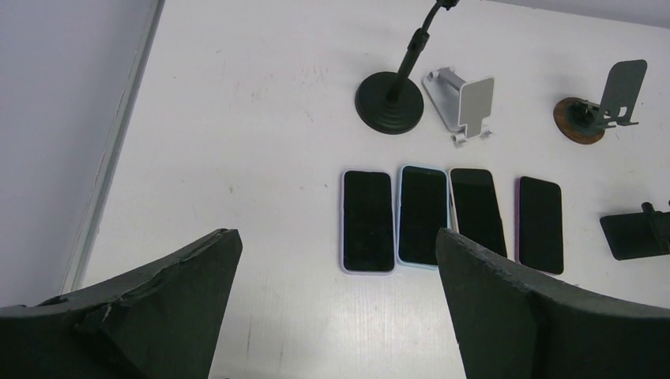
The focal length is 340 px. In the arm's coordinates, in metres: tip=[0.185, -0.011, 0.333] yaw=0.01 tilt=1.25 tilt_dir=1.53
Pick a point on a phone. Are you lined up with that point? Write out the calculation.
Phone: at (478, 220)
Spot straight below the gripper: (305, 294)
Gap right in the picture ~ 0.248 m
Gap up in the picture ~ 0.109 m
Picture right, in the arm's axes = (cos(yaw), sin(yaw)) = (cos(0.01), sin(0.01)) = (1.000, 0.010)
Picture up, in the arm's axes = (-sin(yaw), cos(yaw)) = (-0.010, 1.000)
Move = gap right * picture right + gap up * picture up = 0.248 * (1.000, 0.010) + 0.109 * (-0.010, 1.000) = (0.247, 0.111) m
Goal = tip + move = (0.185, -0.011) + (0.247, 0.111) = (0.432, 0.100) m
Length of the move = sqrt(0.247**2 + 0.111**2) = 0.271 m
Lined up (within 0.02 m)? 0.271 >= 0.02, so no
